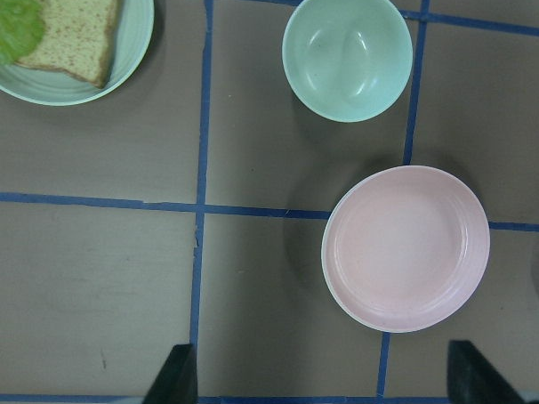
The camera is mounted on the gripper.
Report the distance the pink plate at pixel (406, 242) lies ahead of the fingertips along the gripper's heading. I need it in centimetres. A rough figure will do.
35 centimetres
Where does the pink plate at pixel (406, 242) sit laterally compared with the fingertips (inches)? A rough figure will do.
5 inches right
